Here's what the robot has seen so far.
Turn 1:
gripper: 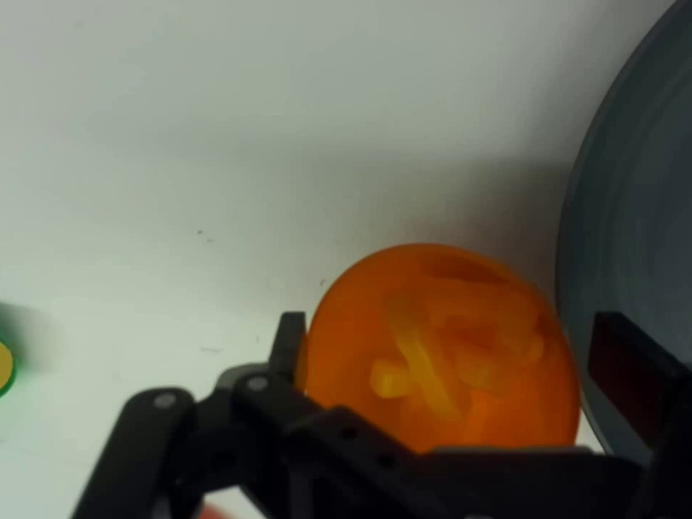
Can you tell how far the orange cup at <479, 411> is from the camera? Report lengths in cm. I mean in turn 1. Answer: Maybe 15.6cm.
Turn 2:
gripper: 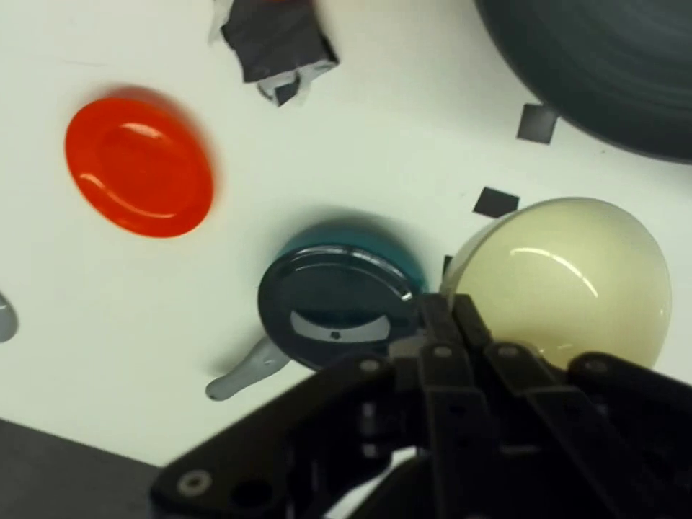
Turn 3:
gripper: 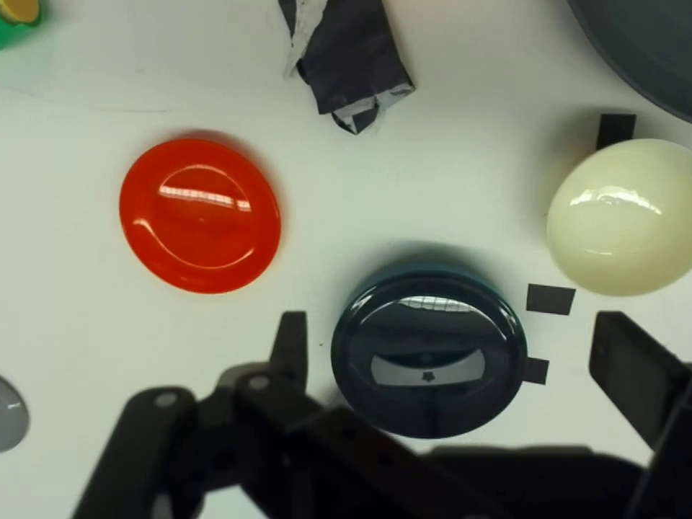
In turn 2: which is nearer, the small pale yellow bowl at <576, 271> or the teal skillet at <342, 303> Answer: Going with the small pale yellow bowl.
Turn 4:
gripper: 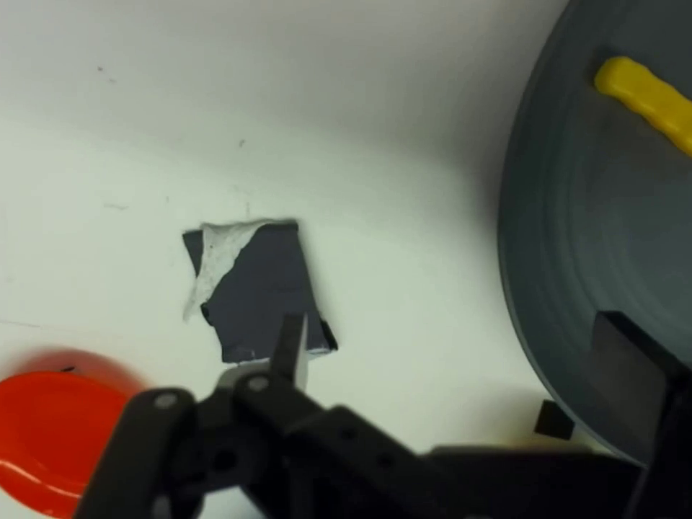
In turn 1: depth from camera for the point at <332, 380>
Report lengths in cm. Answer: It's 16.4cm away.
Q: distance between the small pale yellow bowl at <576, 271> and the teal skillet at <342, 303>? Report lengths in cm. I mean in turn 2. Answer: 17.6cm or so.
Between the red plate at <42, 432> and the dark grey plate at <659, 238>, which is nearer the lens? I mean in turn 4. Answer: The nearer one is the dark grey plate.
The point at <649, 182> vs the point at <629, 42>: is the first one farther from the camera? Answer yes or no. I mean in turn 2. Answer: Yes.
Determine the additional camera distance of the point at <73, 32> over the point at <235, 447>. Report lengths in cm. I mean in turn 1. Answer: Roughly 12.2cm.
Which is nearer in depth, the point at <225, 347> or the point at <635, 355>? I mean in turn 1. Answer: That would be the point at <635, 355>.
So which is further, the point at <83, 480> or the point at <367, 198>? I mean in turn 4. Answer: It's the point at <83, 480>.
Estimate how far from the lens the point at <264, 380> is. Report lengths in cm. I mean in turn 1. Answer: About 11.5cm.
